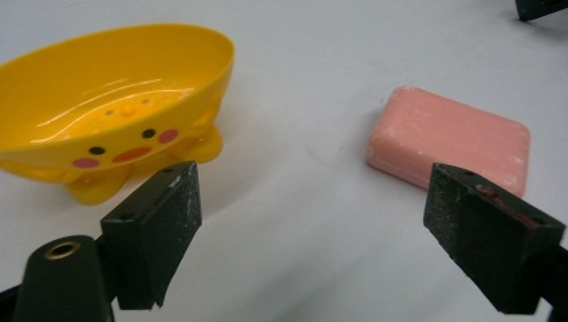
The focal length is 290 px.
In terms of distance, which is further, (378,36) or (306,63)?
(378,36)

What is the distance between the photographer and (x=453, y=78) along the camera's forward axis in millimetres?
222

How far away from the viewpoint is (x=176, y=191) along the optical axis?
0.08 metres

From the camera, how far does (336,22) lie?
264 mm

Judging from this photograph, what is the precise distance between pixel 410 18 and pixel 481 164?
0.19 meters

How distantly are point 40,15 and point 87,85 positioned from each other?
0.18m

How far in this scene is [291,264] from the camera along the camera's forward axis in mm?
142

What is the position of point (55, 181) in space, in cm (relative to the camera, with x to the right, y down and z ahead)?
(-10.3, 0.9, 13.0)

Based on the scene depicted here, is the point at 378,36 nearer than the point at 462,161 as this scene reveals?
No

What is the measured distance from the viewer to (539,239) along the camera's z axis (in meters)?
0.06

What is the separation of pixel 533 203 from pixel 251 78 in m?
0.20

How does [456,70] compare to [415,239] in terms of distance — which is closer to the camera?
[415,239]

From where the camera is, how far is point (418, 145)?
0.484 ft

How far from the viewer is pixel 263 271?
140 millimetres

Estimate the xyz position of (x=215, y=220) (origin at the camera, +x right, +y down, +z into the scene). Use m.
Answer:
(-0.037, 0.032, 0.155)

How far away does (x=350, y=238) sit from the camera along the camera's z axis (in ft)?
0.49

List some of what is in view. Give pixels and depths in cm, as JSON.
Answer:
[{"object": "bar", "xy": [448, 141], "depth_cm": 14.9}]

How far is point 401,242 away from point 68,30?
1.023ft
